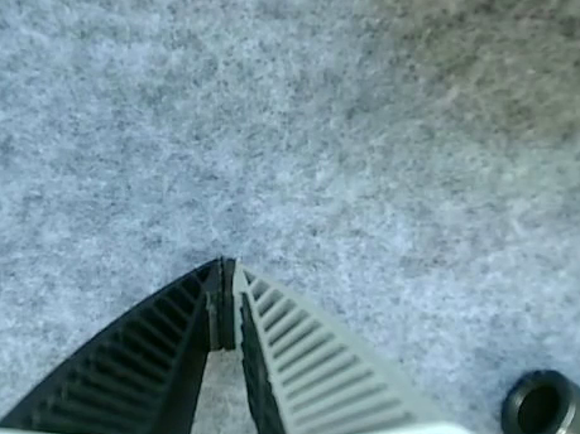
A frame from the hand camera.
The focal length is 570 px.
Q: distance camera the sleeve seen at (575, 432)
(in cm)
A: 11.0 centimetres
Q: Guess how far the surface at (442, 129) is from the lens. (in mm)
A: 102 millimetres
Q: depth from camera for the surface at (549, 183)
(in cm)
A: 10.7 centimetres
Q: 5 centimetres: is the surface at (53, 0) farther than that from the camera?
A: Yes
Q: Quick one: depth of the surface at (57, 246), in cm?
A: 10.5 centimetres
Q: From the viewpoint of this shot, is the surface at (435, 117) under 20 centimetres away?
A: Yes
